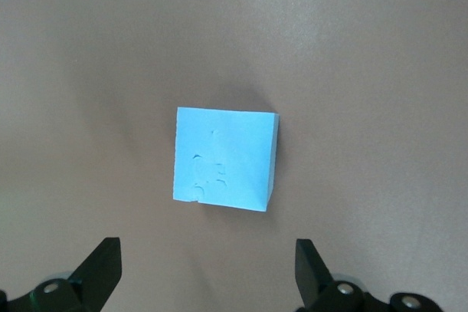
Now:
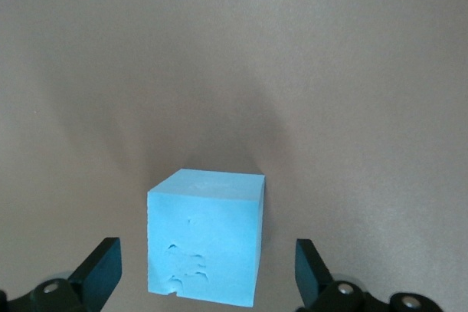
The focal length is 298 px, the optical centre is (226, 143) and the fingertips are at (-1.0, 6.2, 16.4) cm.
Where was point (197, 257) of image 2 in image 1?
[218, 166]
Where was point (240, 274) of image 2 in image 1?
[255, 181]
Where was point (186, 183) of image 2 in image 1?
[209, 108]
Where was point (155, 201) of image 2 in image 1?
[183, 116]
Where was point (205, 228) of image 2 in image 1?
[226, 138]
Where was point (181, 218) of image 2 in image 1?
[205, 129]
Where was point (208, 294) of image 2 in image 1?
[226, 200]
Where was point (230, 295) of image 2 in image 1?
[246, 200]
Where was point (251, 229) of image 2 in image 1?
[267, 141]
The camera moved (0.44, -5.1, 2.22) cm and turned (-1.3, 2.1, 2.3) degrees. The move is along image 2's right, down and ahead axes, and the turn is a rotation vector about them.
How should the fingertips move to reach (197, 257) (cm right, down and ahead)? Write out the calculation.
Match in image 1: (218, 166)
Lens distortion: small
Without the rotation = (218, 166) rotated by (1.3, -2.1, -2.3) degrees = (208, 160)
Disparity in y = 160 - 257 = -97 px
Pixels from centre = 160 - 143 = 17 px
Depth = (focal length * move down - pixels from centre * move ahead) / disparity = (298 * (-5.1) - 17 * 2.22) / (-97) = (-1519.8 - 37.74) / (-97) = -1557.54 / (-97) = 16.1 cm
Right of the camera = (x - centre x) * depth / focal length = (197 - 226) * 16.1 / 298 = -1.6 cm
Down from the camera = (y - centre y) * depth / focal length = (257 - 143) * 16.1 / 298 = 6.2 cm
From the fingertips = (right, down, depth) - fingertips = (-1.6, 6.2, 16.1) - (-1.0, 6.2, 16.4) = (-0.6, 0.0, -0.3) cm
Is that point where the fingertips would close? yes
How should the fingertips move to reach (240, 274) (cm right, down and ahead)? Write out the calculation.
Match in image 1: (255, 181)
Lens distortion: small
Without the rotation = (255, 181) rotated by (1.3, -2.1, -2.3) degrees = (245, 173)
Disparity in y = 173 - 274 = -101 px
Pixels from centre = 173 - 143 = 30 px
Depth = (focal length * move down - pixels from centre * move ahead) / disparity = (298 * (-5.1) - 30 * 2.22) / (-101) = (-1519.8 - 66.6) / (-101) = -1586.4 / (-101) = 15.7 cm
Right of the camera = (x - centre x) * depth / focal length = (240 - 226) * 15.7 / 298 = 0.7 cm
Down from the camera = (y - centre y) * depth / focal length = (274 - 143) * 15.7 / 298 = 6.9 cm
From the fingertips = (right, down, depth) - fingertips = (0.7, 6.9, 15.7) - (-1.0, 6.2, 16.4) = (1.7, 0.7, -0.7) cm
Is that point where the fingertips would close? yes
